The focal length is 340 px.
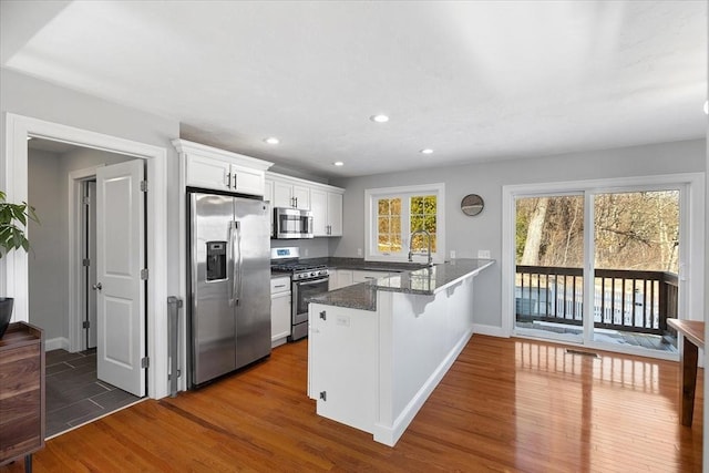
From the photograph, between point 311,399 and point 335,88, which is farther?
point 311,399

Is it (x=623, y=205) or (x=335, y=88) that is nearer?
(x=335, y=88)

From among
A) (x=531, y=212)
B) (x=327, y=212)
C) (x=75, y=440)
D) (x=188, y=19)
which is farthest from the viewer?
(x=327, y=212)

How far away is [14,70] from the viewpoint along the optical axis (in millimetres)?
2041

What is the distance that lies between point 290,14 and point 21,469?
293cm

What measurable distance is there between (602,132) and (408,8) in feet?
9.22

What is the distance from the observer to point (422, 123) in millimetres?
3031

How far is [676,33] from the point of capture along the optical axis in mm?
1644

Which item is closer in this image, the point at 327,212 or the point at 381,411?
the point at 381,411

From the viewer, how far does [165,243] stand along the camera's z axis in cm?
280

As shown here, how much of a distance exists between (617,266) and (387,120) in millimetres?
3408

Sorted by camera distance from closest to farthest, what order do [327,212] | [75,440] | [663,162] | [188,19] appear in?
[188,19], [75,440], [663,162], [327,212]

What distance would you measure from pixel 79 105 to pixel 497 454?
361 cm

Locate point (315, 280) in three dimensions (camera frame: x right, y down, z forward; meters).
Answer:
(-0.53, 0.60, 4.56)

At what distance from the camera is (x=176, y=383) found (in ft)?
9.42

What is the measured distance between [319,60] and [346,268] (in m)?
3.40

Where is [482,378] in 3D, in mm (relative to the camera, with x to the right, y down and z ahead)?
(1215, 1347, 3201)

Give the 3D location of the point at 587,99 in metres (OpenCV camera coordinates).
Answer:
(1.71, -1.00, 2.46)

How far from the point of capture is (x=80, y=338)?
3869mm

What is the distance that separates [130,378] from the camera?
9.37 feet

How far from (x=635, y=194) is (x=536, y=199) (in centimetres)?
101

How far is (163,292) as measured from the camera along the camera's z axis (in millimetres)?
2809

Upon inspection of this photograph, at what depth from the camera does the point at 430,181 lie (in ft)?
16.3
